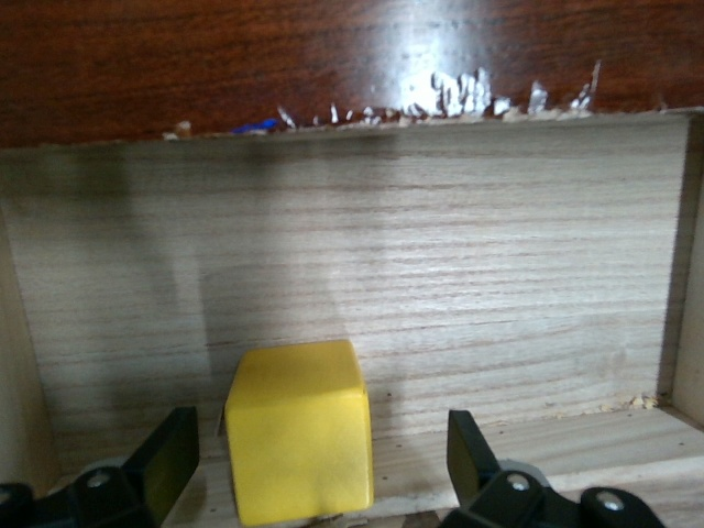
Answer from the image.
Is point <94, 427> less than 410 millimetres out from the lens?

yes

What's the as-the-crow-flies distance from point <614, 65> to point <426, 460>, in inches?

6.5

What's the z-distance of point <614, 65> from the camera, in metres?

0.095

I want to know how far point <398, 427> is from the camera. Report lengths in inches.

8.1

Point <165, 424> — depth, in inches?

5.3

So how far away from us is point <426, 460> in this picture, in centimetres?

19.0

